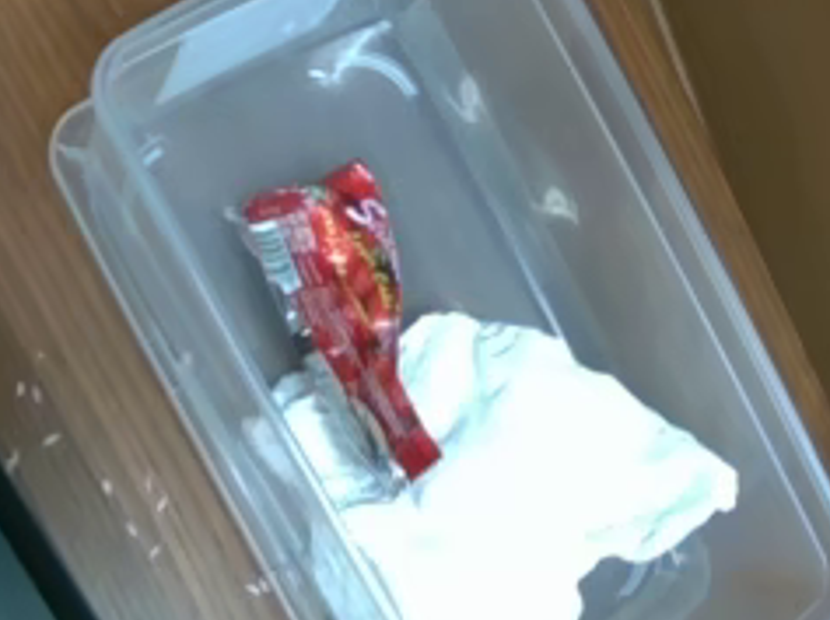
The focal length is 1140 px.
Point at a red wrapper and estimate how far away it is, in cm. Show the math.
Location: (316, 225)
Edges: (302, 186), (412, 478)
Apparent size = √((412 − 302)² + (478 − 186)²) = 312 px
Real size ≈ 12.8 cm
Distance = focal length × real size ÷ apparent size = 1140 × 12.8 ÷ 312 = 46.8 cm
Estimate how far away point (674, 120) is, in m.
0.571
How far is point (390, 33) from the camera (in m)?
0.503
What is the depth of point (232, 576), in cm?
46.9
